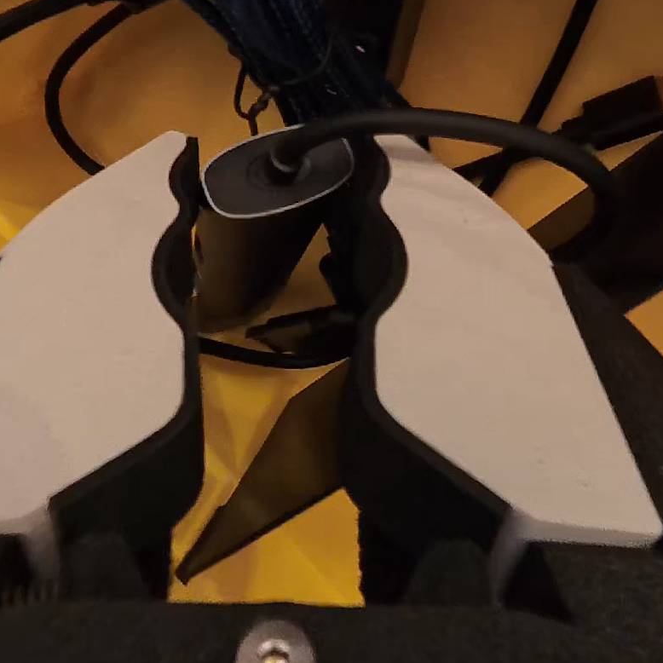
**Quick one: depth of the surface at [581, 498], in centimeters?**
7.2

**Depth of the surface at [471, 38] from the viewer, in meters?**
0.177

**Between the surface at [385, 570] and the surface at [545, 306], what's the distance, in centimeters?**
14.5

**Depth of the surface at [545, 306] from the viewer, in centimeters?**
9.0

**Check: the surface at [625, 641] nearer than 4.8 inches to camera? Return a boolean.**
True

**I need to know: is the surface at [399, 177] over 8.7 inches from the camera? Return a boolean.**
False

